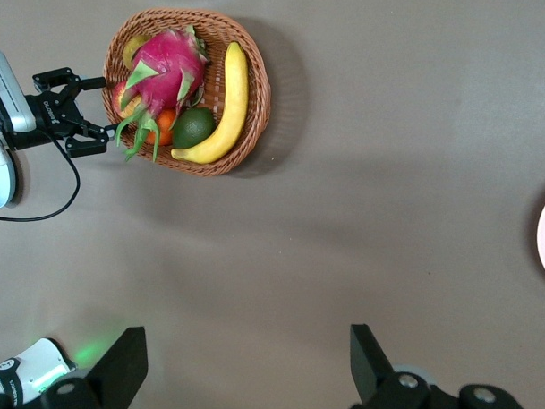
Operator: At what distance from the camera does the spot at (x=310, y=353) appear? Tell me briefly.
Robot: The camera is 594 mm from the spot at (x=310, y=353).
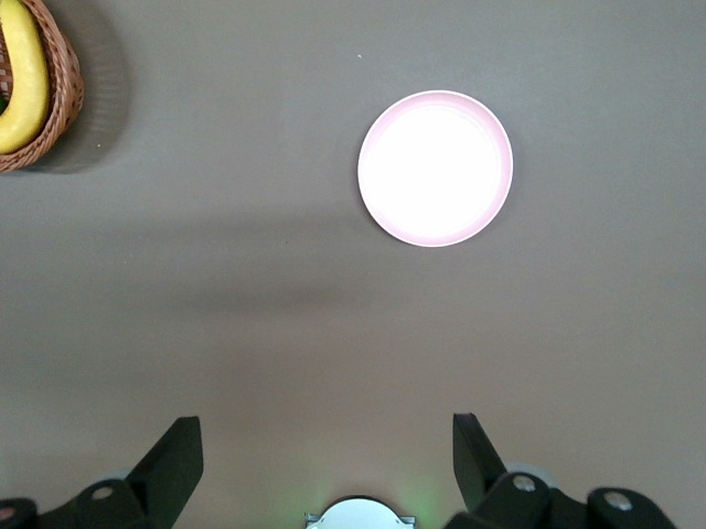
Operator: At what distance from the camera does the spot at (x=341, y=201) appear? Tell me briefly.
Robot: The camera is 585 mm from the spot at (x=341, y=201).
